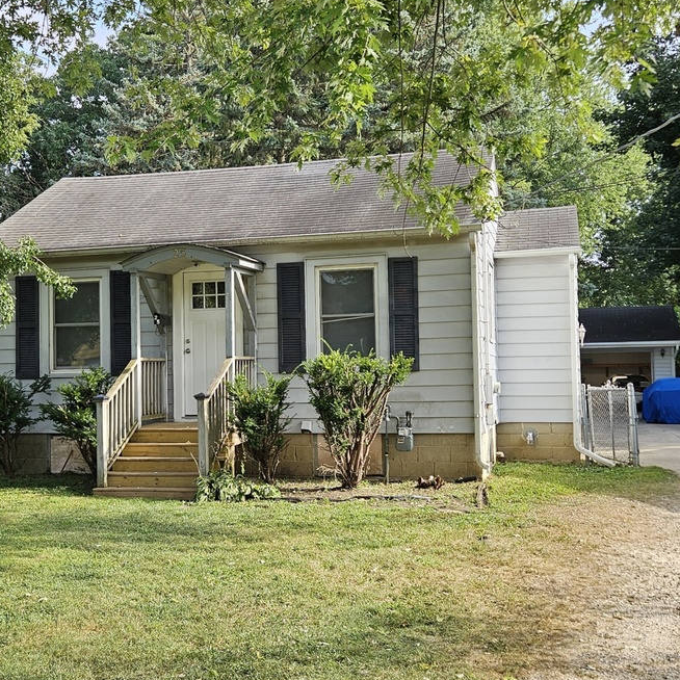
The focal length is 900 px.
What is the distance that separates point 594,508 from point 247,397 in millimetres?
4326

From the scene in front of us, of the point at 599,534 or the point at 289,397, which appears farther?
the point at 289,397

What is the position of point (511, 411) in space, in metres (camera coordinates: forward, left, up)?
(14.95, -2.73, -1.14)

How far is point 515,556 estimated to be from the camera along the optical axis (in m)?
7.91

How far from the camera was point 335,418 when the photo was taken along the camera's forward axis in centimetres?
1132

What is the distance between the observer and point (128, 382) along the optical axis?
40.1 ft

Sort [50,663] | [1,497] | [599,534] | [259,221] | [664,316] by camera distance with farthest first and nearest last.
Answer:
1. [664,316]
2. [259,221]
3. [1,497]
4. [599,534]
5. [50,663]

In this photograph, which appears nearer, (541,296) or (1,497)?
(1,497)

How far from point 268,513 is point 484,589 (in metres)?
3.60

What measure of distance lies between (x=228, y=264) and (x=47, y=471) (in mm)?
4420

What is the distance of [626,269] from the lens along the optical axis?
40.1 m

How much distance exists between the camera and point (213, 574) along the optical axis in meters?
7.01

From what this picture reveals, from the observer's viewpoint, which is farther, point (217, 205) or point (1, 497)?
point (217, 205)

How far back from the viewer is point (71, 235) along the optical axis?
44.4 feet

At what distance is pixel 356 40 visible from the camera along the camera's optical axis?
5079mm

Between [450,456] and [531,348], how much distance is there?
3052 mm

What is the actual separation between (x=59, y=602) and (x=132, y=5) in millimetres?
4409

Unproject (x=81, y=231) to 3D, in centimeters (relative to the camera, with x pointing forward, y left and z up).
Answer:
(1366, 402, 169)

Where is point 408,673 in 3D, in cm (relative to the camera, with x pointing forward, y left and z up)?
(486, -35, -175)

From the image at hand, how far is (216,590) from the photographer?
6516 mm

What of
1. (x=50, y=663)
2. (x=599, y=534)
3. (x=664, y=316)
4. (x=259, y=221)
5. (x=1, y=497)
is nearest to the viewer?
(x=50, y=663)

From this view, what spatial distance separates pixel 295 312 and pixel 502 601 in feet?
22.6

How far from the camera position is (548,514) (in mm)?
10049
